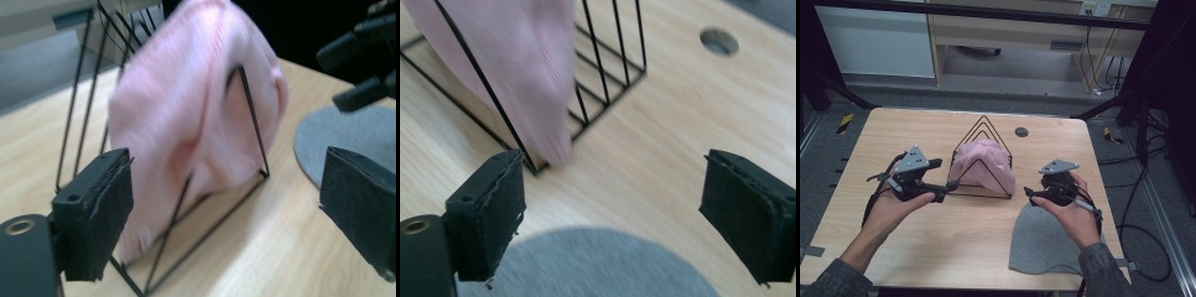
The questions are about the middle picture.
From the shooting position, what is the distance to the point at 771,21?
1413 mm

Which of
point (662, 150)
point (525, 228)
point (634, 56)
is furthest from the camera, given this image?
point (634, 56)

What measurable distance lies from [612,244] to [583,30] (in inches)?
9.15

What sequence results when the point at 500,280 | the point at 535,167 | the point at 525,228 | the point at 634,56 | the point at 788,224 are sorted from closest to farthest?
the point at 788,224
the point at 500,280
the point at 525,228
the point at 535,167
the point at 634,56

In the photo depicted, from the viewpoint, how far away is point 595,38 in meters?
0.271

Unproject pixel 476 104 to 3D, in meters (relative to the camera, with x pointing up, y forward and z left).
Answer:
(0.039, 0.238, 0.109)

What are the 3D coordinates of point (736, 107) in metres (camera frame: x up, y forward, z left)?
(0.043, 0.282, -0.143)

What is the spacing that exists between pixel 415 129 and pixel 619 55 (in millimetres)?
208

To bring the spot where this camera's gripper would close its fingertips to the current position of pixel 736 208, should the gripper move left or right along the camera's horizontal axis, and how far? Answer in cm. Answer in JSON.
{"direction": "right", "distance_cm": 3.6}

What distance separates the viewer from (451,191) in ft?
0.652

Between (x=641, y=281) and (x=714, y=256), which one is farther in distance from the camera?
(x=714, y=256)

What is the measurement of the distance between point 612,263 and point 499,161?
0.433 ft

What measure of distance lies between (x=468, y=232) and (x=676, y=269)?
166 mm

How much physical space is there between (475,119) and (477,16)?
4.33 inches

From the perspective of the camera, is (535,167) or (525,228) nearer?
(525,228)

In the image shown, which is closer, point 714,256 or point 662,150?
point 714,256

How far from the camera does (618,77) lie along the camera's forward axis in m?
0.277

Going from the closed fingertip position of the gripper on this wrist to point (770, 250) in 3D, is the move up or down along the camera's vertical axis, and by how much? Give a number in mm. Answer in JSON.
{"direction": "down", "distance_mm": 20}

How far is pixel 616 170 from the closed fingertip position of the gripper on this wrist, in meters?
0.114

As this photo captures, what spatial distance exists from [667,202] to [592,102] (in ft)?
0.373

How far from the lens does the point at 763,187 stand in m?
0.074

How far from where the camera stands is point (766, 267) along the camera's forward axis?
0.233 feet

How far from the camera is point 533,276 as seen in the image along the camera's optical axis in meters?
0.174

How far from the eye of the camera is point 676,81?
0.287 meters

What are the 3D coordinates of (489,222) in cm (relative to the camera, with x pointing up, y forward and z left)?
(-1.9, 6.7, 2.7)

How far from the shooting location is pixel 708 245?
20.6 cm

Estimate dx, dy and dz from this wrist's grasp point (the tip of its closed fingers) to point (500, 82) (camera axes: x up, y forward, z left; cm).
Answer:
(4.8, 5.4, 6.7)
